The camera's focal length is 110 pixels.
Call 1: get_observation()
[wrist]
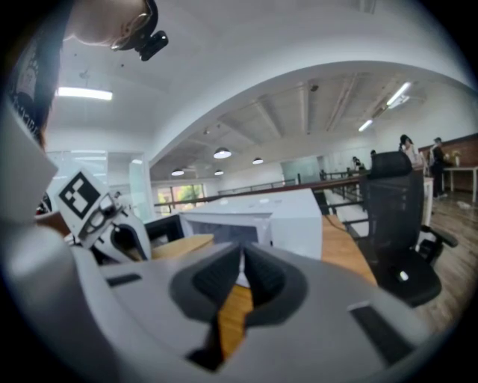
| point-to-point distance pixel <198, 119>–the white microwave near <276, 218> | 1.75 m |
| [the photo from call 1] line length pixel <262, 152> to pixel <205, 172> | 2.96 m |
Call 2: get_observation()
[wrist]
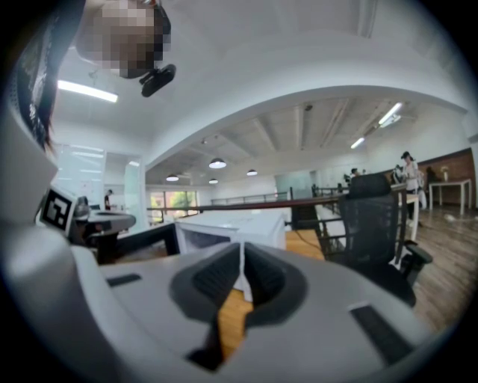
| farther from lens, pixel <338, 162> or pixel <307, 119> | pixel <338, 162> |
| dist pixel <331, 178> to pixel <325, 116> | 2.64 m |
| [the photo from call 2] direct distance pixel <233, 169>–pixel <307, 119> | 3.83 m |
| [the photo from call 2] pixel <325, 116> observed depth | 2.70 m |
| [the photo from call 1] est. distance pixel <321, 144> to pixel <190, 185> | 6.28 m |
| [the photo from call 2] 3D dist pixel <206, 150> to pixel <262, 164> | 2.64 m |
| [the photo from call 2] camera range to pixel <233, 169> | 5.52 m |
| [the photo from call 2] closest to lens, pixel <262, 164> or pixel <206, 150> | pixel <206, 150> |
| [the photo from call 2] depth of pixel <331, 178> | 4.14 m |
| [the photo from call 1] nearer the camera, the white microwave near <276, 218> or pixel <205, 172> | the white microwave near <276, 218> |
